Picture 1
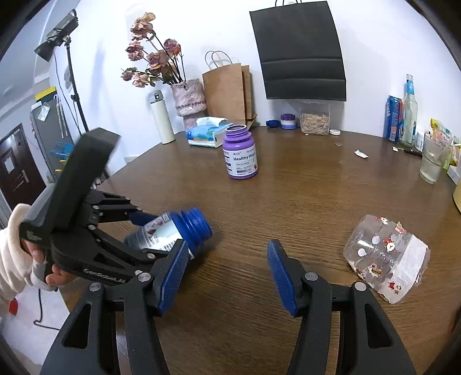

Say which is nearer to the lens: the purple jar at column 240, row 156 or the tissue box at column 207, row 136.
purple jar
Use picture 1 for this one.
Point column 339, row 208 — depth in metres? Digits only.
0.237
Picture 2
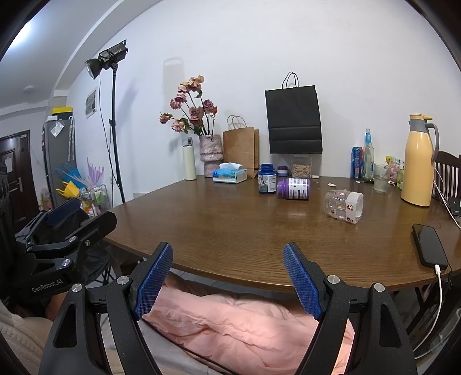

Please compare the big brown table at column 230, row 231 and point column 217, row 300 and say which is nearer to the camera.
point column 217, row 300
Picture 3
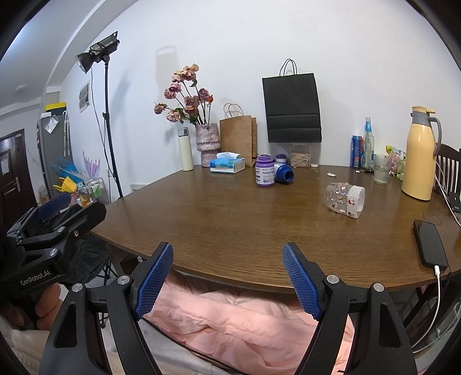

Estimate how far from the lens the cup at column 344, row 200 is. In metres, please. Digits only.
0.320
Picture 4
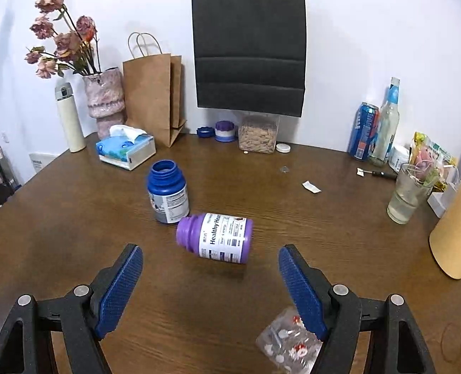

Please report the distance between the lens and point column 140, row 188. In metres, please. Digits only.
0.438
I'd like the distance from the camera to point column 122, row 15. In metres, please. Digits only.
0.461
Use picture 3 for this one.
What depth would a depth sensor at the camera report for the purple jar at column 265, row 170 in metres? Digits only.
0.548
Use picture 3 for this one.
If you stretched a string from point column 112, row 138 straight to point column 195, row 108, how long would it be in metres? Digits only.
1.082
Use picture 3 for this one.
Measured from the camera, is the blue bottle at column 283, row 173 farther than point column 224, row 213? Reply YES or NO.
YES
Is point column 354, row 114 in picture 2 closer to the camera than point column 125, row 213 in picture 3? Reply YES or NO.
NO
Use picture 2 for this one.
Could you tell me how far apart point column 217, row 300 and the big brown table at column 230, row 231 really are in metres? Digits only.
0.145
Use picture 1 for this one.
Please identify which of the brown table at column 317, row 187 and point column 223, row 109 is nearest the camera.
brown table at column 317, row 187
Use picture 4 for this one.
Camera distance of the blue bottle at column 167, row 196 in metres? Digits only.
0.319
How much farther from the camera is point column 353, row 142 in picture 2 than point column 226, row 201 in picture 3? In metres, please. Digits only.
0.237
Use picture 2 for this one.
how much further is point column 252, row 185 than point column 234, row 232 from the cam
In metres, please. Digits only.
0.376
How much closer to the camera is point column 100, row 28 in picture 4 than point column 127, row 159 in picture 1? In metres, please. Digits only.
0.807
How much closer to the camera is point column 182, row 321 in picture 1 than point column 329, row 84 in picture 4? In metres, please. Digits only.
0.359
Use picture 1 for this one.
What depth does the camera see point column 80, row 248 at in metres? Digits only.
0.094
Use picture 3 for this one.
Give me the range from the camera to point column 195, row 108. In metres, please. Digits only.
0.794
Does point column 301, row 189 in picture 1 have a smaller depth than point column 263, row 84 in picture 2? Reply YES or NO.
YES
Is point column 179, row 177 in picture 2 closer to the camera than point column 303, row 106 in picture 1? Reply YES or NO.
NO
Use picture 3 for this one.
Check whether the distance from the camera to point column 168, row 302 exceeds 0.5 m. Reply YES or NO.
NO
